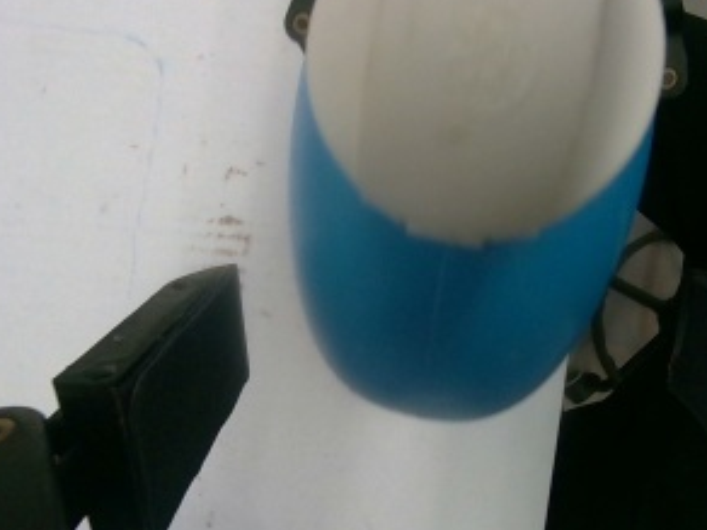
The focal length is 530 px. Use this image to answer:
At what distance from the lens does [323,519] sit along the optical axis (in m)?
0.354

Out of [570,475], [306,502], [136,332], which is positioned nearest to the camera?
[136,332]

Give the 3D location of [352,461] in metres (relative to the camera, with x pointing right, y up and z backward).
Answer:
(0.000, -0.131, -0.353)

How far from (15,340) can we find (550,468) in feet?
1.224

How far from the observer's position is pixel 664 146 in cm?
45.7

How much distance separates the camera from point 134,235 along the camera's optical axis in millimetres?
372

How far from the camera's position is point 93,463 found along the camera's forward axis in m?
0.068

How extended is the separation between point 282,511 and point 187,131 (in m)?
0.265

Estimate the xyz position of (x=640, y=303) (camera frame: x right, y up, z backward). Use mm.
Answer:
(499, -68, -867)

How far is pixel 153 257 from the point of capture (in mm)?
370

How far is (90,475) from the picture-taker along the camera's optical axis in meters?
0.069

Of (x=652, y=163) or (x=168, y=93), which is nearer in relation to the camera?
(x=168, y=93)

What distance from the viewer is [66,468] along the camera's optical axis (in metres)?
0.069

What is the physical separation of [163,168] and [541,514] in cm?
34.7

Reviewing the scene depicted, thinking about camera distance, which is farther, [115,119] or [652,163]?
[652,163]

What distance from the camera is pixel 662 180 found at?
46.9 cm
